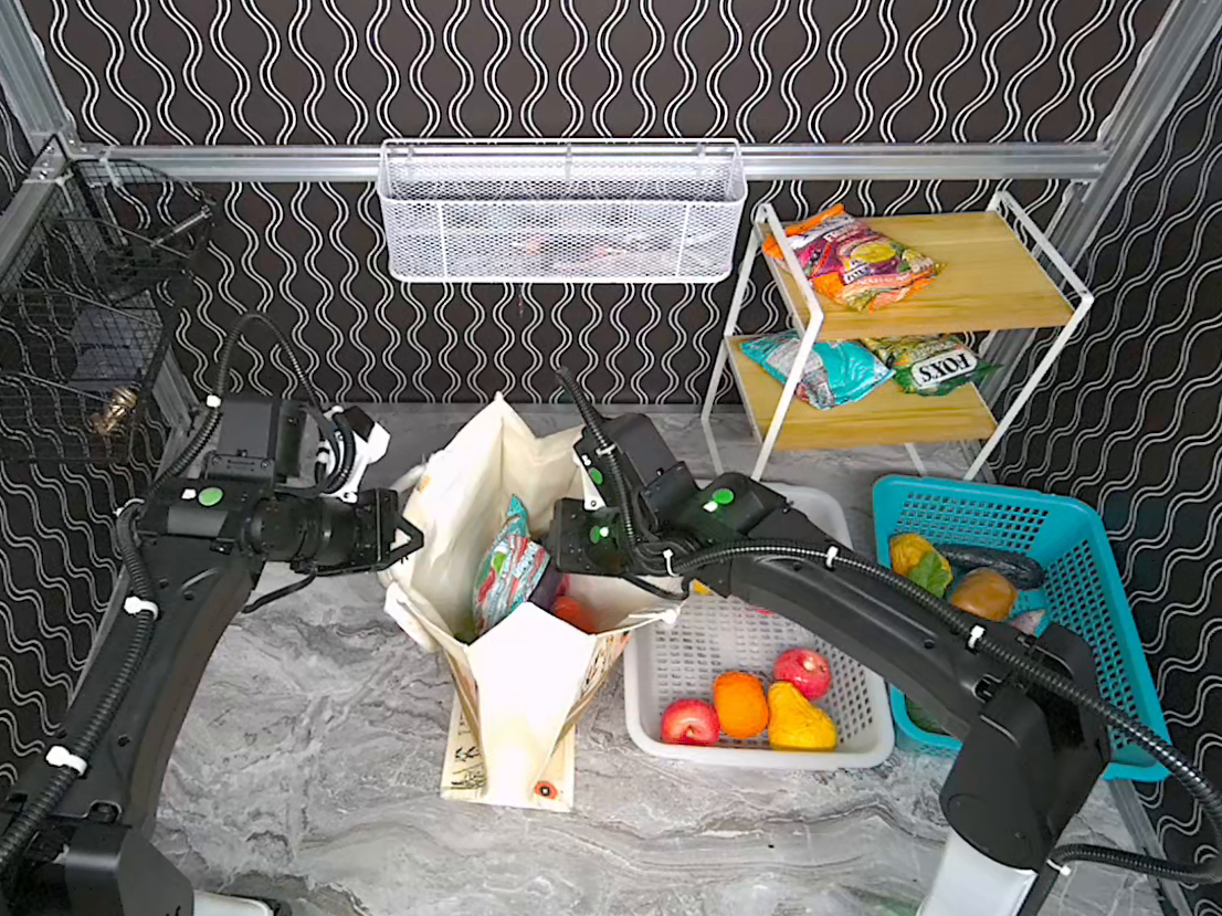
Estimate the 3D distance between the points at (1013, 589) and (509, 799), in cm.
65.4
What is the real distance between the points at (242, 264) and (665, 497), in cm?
73.0
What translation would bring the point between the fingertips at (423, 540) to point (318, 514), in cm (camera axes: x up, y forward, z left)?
2.8, -12.2, 6.8
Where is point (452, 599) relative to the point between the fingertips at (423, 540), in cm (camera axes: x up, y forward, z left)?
-7.2, 13.1, -1.5
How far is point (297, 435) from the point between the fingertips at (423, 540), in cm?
18.3
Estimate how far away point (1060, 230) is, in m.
1.009
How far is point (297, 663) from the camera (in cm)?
97.5
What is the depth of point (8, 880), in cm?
43.9
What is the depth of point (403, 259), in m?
0.925
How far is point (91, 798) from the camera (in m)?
0.418
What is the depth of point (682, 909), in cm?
80.7
